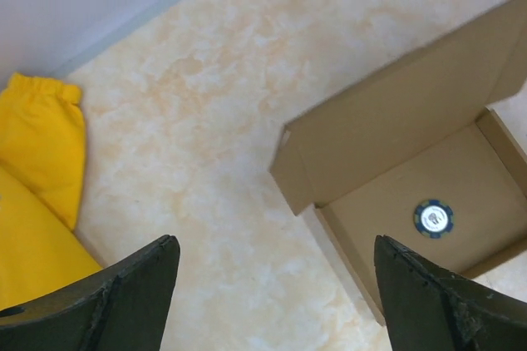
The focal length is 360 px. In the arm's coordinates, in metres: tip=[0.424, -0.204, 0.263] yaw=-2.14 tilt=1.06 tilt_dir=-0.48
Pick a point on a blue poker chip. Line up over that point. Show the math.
Blue poker chip: at (431, 212)
Spot straight below the gripper: (309, 260)
Offset right in the picture ≈ 0.128 m
Offset up in the picture ≈ 0.047 m
Picture right, in the arm's axes = (cos(yaw), sin(yaw)) = (cos(-2.14), sin(-2.14)) = (-0.539, -0.842)
Picture up, in the arm's axes = (-sin(yaw), cos(yaw)) = (0.842, -0.539)
Move = offset right × picture right + offset up × picture up = 0.128 × (-0.539, -0.842) + 0.047 × (0.842, -0.539) = (-0.029, -0.133) m
Target = tip + move = (0.424, -0.204) + (-0.029, -0.133) = (0.395, -0.337) m
Distance to move = √((-0.029)² + (-0.133)²) = 0.136 m
Already lined up (within 0.02 m)? 0.136 ≥ 0.02, so no
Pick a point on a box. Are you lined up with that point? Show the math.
Box: at (402, 143)
Spot straight below the gripper: (309, 260)
Offset right in the picture ≈ 0.092 m
Offset up in the picture ≈ 0.106 m
Picture right, in the arm's axes = (cos(yaw), sin(yaw)) = (cos(-2.14), sin(-2.14)) = (-0.539, -0.842)
Picture up, in the arm's axes = (-sin(yaw), cos(yaw)) = (0.842, -0.539)
Move = offset right × picture right + offset up × picture up = 0.092 × (-0.539, -0.842) + 0.106 × (0.842, -0.539) = (0.040, -0.135) m
Target = tip + move = (0.424, -0.204) + (0.040, -0.135) = (0.464, -0.339) m
Distance to move = √(0.040² + (-0.135)²) = 0.141 m
Lined up (within 0.02 m)? 0.141 ≥ 0.02, so no
